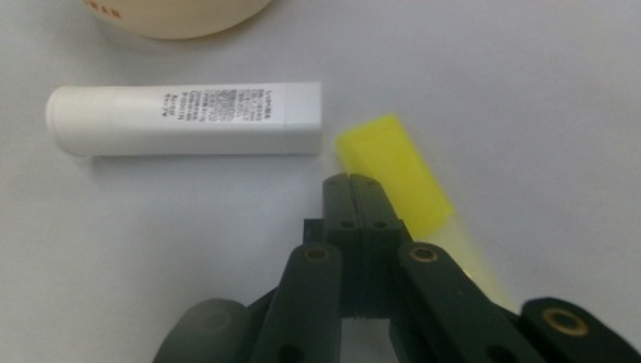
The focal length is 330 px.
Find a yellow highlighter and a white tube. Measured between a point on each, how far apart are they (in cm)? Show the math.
Yellow highlighter: at (380, 155), depth: about 10.3 cm
White tube: at (230, 118), depth: about 10.3 cm
Difference across the image: about 4.8 cm
Depth difference = 10.3 - 10.3 = 0.0 cm
Straight-line distance = sqrt(difference across the image^2 + depth difference^2) = sqrt(4.8^2 + 0.0^2) = 4.8 cm
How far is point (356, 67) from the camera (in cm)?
13.4
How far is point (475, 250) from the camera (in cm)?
10.6
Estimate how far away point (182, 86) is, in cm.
10.8
